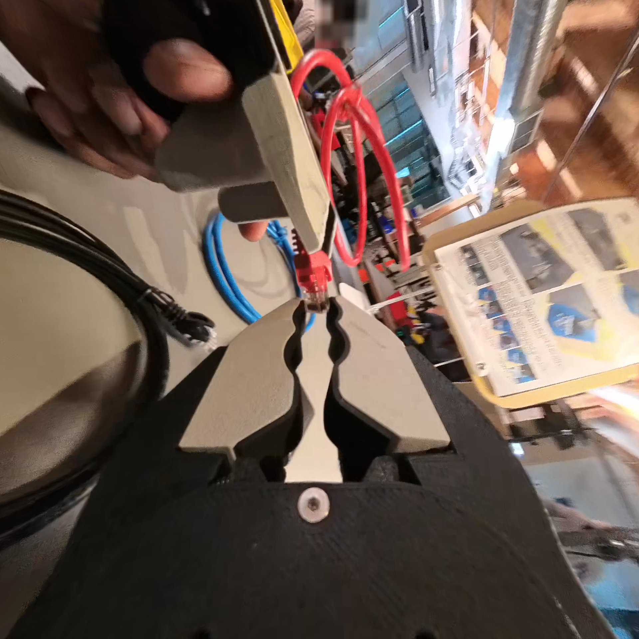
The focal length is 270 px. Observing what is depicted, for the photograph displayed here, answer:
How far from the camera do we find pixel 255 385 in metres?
0.080

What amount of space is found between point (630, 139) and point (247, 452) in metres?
4.192

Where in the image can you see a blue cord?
(221, 276)

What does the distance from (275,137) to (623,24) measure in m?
4.478

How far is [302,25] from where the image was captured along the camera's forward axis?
150.8cm

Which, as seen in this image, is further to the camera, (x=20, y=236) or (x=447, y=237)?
(x=447, y=237)

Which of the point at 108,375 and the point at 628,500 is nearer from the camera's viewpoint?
the point at 108,375

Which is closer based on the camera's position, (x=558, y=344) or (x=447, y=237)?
(x=558, y=344)

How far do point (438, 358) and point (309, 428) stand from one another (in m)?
2.069

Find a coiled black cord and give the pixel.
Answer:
(173, 311)

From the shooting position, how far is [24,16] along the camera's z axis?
0.108 metres

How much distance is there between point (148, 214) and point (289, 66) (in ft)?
0.398

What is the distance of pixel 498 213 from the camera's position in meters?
0.507

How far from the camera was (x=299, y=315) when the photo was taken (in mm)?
122

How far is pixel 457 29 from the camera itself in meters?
4.428

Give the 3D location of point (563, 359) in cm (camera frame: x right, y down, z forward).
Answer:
(38.6, 6.4, 42.5)

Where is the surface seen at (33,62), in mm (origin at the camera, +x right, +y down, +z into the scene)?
(-127, -114, 119)

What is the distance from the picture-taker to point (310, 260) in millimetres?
114

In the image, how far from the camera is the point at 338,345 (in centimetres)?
9.9
